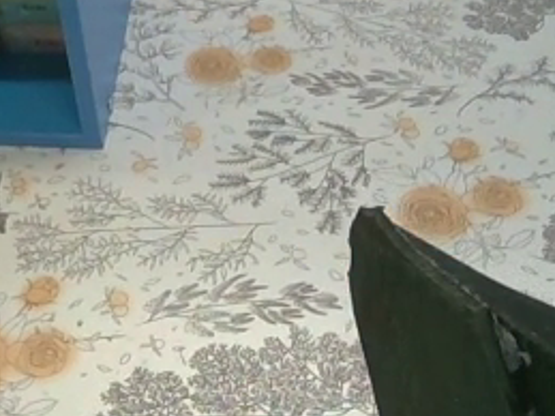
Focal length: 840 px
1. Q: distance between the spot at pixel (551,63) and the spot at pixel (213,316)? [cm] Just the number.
30.0
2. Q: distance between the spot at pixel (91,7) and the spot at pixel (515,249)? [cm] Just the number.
27.8
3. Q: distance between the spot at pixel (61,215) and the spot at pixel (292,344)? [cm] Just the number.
15.9
